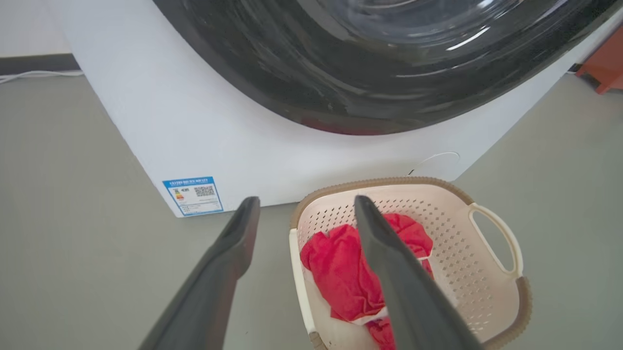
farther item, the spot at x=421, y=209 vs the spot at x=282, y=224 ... the spot at x=282, y=224
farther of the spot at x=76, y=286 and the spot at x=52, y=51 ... the spot at x=52, y=51
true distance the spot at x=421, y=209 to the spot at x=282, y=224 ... 10.9 inches
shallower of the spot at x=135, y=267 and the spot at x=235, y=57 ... the spot at x=235, y=57
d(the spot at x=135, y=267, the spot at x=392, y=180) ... 19.6 inches
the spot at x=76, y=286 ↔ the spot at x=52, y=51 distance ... 35.7 inches
